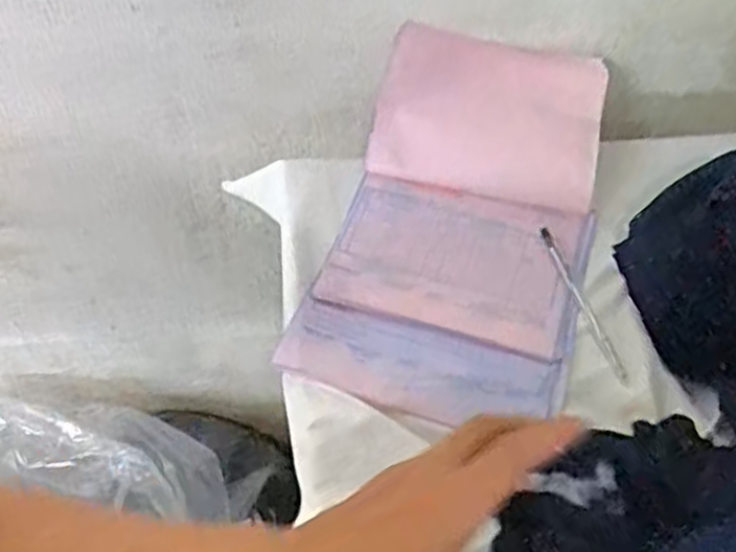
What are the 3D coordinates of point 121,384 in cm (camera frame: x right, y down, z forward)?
(-31.6, 13.9, 100.3)

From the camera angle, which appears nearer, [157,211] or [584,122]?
[584,122]

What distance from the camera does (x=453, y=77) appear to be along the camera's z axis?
2.207 feet

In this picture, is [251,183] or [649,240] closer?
[649,240]

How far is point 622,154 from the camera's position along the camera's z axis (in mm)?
717

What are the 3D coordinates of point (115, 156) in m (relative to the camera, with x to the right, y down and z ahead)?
(-0.235, -0.112, 0.729)

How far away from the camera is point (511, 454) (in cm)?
36.3

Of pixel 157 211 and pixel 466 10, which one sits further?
pixel 157 211

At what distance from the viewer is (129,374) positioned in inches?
39.07

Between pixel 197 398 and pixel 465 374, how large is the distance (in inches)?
23.13

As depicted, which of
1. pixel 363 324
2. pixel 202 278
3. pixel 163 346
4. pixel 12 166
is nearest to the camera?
pixel 363 324

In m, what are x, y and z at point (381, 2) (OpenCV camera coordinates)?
(0.011, -0.233, 0.665)

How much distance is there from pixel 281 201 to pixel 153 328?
34.6 centimetres

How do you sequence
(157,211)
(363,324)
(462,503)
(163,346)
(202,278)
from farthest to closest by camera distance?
1. (163,346)
2. (202,278)
3. (157,211)
4. (363,324)
5. (462,503)

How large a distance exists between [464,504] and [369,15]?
0.460m

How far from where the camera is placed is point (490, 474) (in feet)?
1.173

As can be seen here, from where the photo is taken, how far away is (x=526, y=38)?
0.680 metres

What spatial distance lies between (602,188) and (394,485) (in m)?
0.407

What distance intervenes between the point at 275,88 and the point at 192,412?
0.509 metres

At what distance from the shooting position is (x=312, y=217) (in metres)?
0.660

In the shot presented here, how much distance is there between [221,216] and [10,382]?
0.387m

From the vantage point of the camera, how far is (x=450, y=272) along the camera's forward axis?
1.984 feet

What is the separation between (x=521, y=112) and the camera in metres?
0.666
